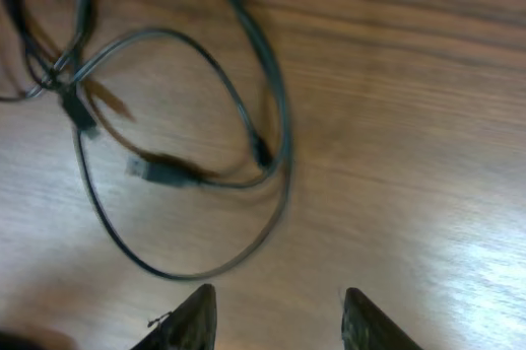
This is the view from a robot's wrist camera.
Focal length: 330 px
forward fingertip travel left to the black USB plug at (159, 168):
13 centimetres
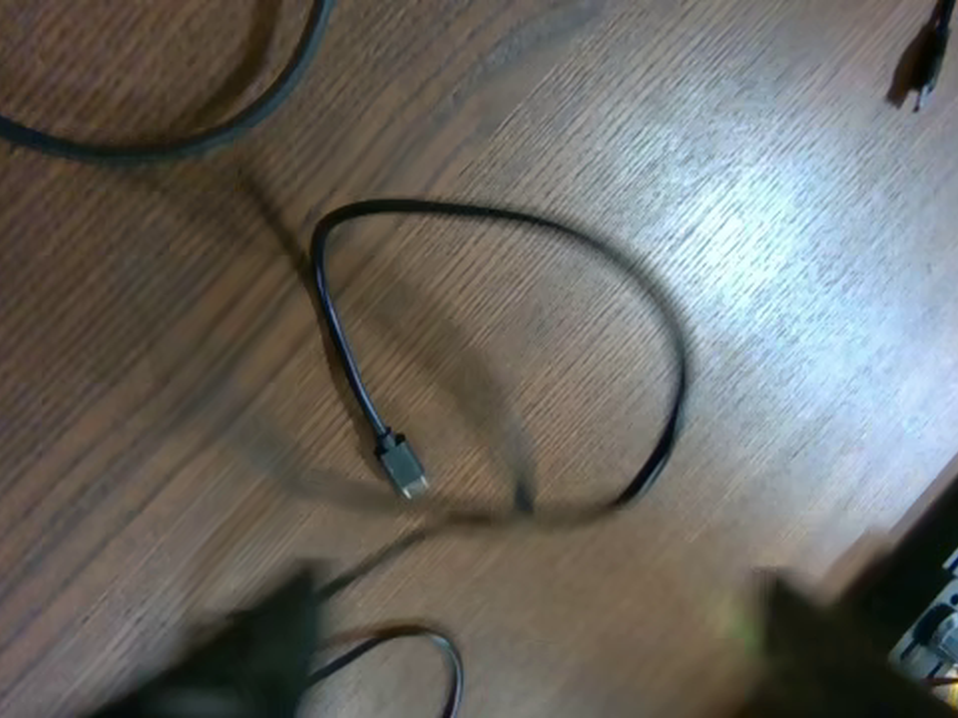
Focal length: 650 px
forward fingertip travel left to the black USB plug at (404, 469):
10 centimetres
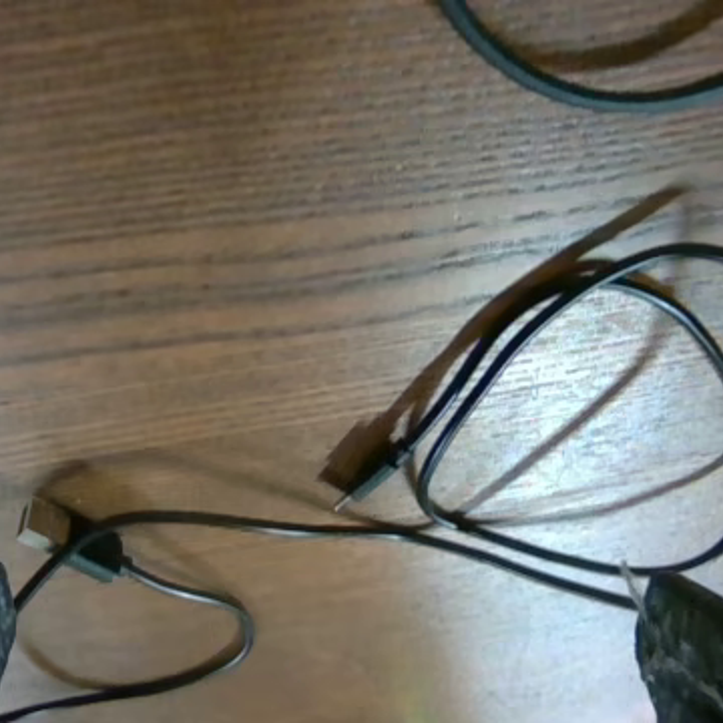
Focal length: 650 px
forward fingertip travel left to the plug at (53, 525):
7 centimetres
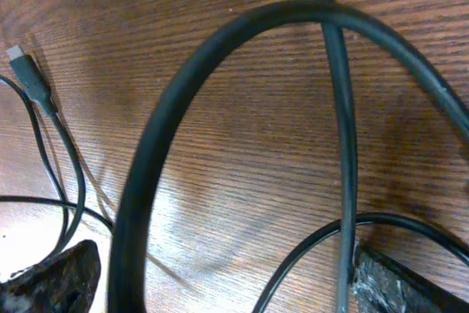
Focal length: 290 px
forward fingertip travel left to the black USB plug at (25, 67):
10 centimetres
